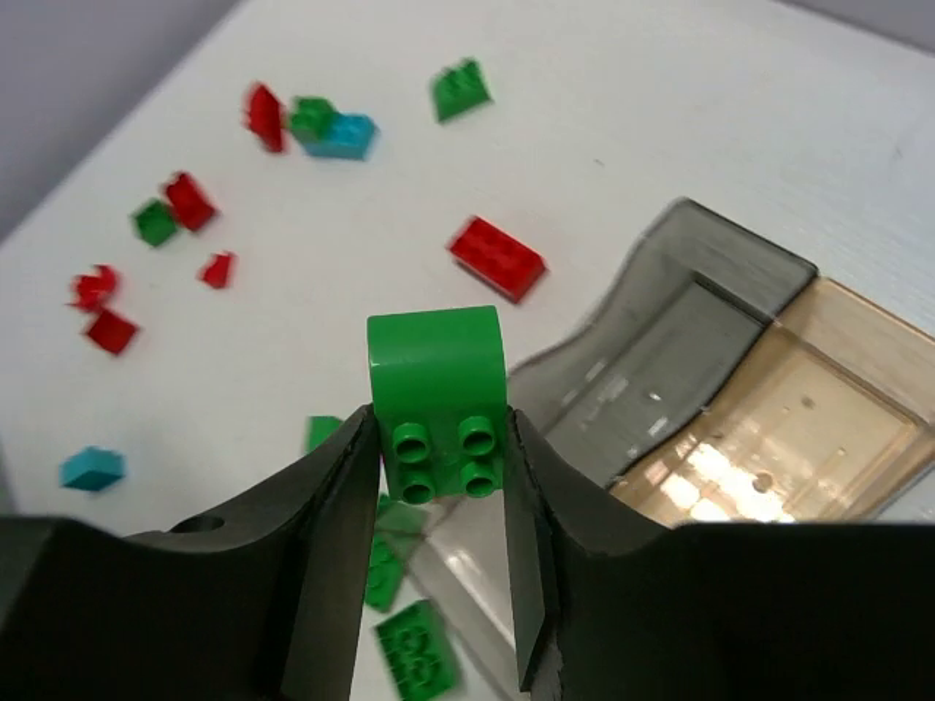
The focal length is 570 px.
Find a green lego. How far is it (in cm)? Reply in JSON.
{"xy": [436, 361], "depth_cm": 13.4}
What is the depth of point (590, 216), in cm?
38.8
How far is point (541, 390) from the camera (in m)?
0.320
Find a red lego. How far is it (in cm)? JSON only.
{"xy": [485, 249], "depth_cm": 38.5}
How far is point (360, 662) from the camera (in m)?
0.339
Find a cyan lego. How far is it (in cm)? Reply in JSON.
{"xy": [95, 468], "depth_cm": 43.5}
